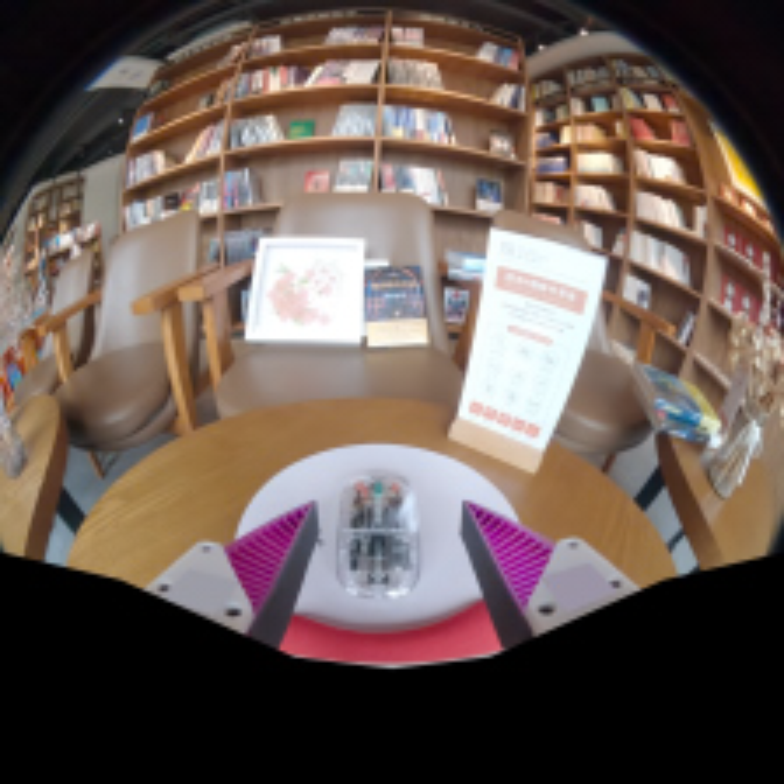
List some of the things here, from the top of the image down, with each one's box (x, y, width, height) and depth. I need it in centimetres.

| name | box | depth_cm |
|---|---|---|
| dark blue book | [476, 178, 28, 32] | 153.3 |
| brown leather chair | [182, 192, 280, 224] | 78.4 |
| brown leather chair | [494, 210, 182, 252] | 55.9 |
| white menu sign | [452, 228, 154, 244] | 22.7 |
| white framed picture | [245, 238, 119, 105] | 73.4 |
| dark blue book | [364, 266, 63, 80] | 75.9 |
| white round tray | [234, 444, 284, 190] | 27.2 |
| clear plastic container | [336, 472, 84, 126] | 18.3 |

